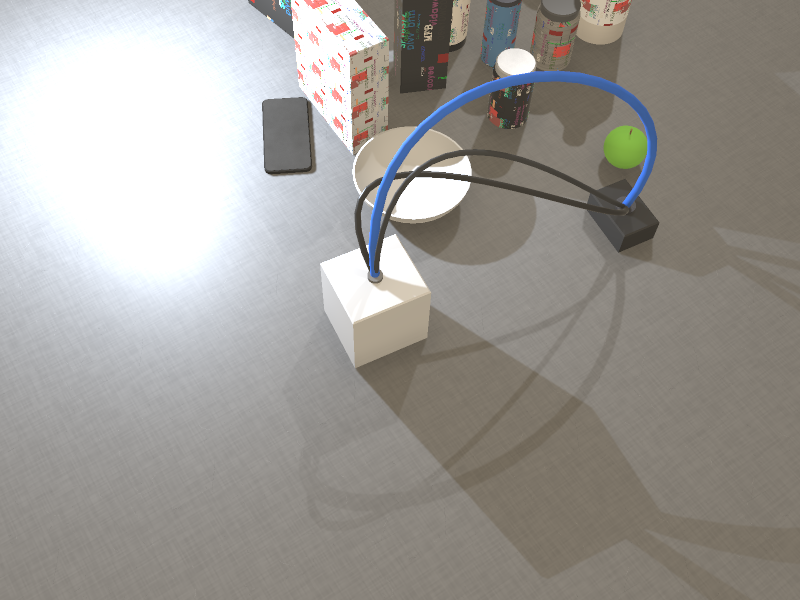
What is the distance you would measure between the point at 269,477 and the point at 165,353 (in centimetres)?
22.8

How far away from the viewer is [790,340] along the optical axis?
4.219ft

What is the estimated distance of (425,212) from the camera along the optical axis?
1381 mm

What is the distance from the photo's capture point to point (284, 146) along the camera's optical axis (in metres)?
1.44

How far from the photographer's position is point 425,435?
1201 mm

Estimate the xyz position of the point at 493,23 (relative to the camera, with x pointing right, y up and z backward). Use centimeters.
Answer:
(14.5, 42.9, -146.7)

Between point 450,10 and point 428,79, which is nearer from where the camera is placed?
point 450,10

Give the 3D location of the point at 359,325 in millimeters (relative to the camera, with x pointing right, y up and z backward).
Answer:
(-50, -31, -1160)

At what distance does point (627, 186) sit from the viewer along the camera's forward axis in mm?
1368

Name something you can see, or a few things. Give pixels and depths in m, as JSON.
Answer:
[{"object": "jar", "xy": [555, 33], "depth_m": 1.467}]

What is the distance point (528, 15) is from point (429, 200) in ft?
1.44

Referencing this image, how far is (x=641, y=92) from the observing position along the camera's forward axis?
1524 mm

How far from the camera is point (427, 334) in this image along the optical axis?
1.27 meters

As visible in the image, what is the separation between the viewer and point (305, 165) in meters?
1.42

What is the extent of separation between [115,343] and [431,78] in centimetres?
63.6

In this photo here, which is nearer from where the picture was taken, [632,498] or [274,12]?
[632,498]

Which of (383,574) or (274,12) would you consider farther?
(274,12)

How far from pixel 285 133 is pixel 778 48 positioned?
836 millimetres
